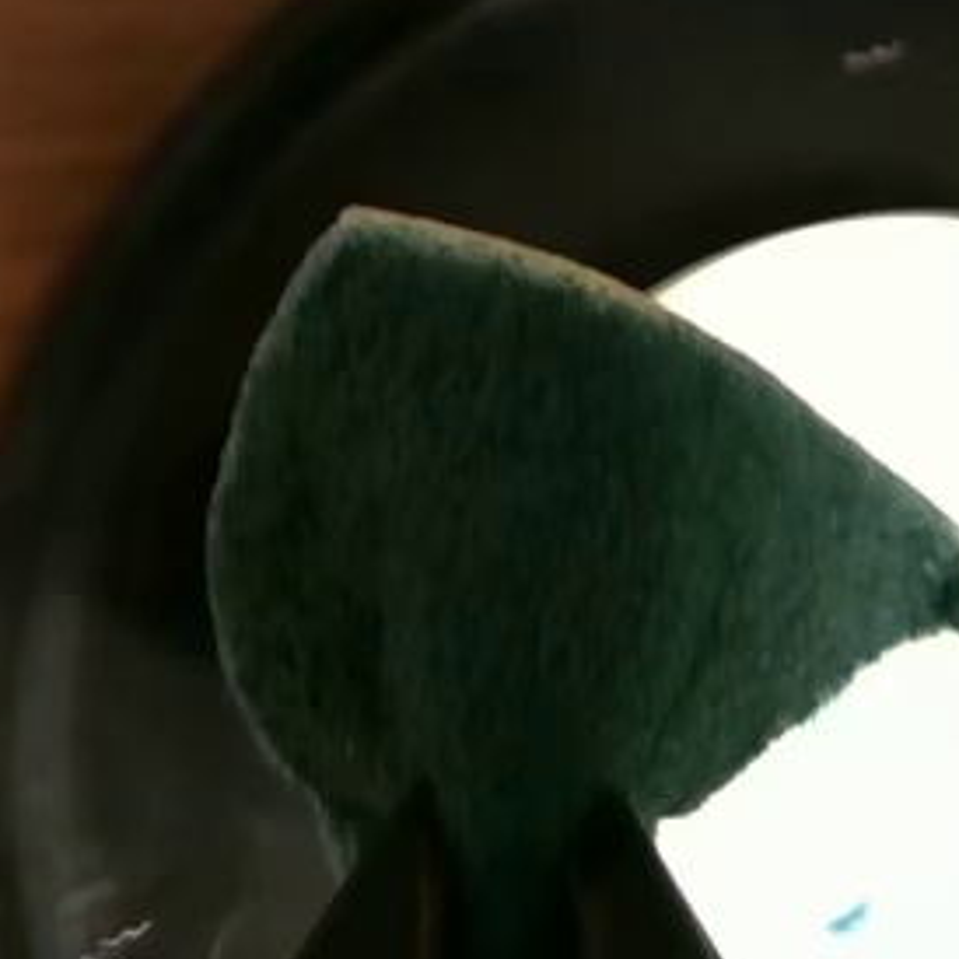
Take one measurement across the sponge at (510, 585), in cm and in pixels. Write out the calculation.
True size ≈ 5.6 cm
Opposite edges: (308, 789), (739, 355)
Apparent size = √((739 − 308)² + (789 − 355)²) = 612 px
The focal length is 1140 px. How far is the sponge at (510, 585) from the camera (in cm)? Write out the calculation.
Distance = focal length × true size / apparent size = 1140 × 5.6 / 612 = 10.4 cm
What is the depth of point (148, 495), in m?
0.196
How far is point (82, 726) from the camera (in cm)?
19.3
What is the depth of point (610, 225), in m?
0.216
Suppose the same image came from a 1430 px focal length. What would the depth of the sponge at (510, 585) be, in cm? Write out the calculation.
Distance = focal length × true size / apparent size = 1430 × 5.6 / 612 = 13.1 cm
